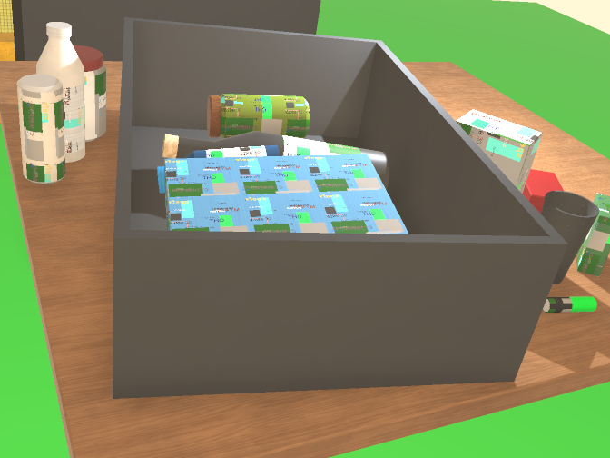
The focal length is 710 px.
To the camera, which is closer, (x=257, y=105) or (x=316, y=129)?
(x=257, y=105)

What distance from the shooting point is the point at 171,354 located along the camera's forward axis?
61.8cm

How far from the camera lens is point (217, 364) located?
25.01 inches

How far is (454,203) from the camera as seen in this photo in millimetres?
843

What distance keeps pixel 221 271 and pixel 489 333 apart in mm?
276

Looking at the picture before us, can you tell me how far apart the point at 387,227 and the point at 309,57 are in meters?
0.513

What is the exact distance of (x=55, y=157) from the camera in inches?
36.21

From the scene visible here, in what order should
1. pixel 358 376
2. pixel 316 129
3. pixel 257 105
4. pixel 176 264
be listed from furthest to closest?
pixel 316 129 → pixel 257 105 → pixel 358 376 → pixel 176 264

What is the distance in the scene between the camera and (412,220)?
0.967m

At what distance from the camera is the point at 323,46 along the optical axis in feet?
3.645

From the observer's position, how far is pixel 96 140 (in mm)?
1065

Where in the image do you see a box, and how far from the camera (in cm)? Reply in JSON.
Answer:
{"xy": [600, 235], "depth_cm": 90.6}

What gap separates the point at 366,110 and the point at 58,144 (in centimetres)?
49.6

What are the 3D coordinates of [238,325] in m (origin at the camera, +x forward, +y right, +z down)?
(0.616, -0.058, 0.084)

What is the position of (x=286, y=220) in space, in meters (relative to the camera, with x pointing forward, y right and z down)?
(0.679, -0.018, -0.008)

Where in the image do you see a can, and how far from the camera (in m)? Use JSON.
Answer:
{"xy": [42, 128], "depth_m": 0.889}

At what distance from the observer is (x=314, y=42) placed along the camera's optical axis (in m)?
1.104

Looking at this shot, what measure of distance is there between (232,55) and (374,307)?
0.592 metres

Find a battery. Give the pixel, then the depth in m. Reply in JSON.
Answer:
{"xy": [570, 304], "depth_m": 0.840}

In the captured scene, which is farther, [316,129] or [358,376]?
[316,129]

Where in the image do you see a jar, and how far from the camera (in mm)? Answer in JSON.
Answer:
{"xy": [257, 114], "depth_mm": 952}
